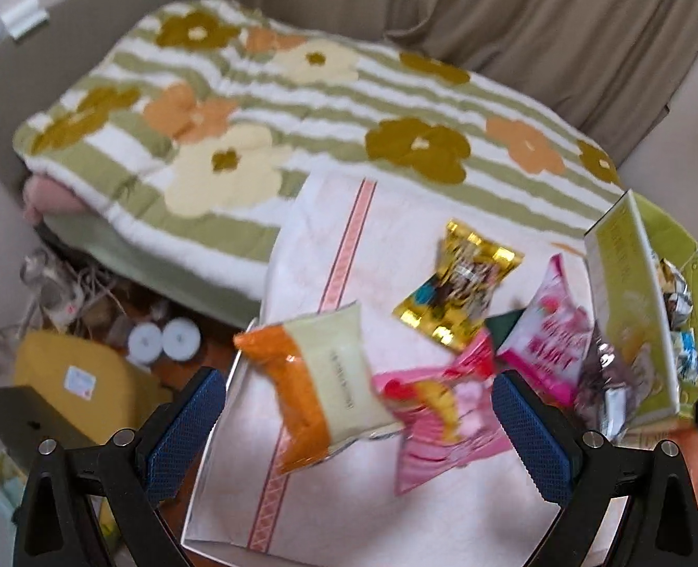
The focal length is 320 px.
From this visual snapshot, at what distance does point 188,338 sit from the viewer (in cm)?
93.7

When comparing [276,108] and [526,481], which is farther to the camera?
[276,108]

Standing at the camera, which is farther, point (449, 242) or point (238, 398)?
point (449, 242)

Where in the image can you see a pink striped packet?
(438, 419)

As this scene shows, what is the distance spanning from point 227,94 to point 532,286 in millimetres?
901

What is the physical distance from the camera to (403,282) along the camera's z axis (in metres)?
0.340

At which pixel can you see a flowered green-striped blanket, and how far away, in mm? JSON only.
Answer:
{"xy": [266, 133], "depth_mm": 695}

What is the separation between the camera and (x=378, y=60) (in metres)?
0.955

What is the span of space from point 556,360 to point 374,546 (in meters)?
0.243

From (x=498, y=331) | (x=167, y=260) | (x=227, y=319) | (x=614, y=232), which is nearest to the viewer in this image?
(x=498, y=331)

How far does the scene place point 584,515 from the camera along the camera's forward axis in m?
0.039

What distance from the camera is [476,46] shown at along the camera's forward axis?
98.2 cm

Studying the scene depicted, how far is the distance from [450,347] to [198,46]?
3.749 ft

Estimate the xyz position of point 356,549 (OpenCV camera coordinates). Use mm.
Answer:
(4, 226, 204)

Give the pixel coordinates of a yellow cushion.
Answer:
(73,372)

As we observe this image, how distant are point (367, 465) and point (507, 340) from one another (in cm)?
17.5

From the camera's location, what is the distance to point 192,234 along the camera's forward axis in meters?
0.553

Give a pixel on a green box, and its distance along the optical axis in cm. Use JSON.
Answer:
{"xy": [630, 294], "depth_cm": 29.2}

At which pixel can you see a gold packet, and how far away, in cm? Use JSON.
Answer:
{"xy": [456, 286], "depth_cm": 30.3}

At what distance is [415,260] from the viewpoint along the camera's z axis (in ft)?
1.168

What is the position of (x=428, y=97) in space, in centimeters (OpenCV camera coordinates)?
(25.5, -60.8, 90.3)

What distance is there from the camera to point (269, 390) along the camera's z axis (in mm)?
259

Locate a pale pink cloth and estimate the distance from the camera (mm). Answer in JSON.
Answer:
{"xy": [390, 507], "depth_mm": 228}
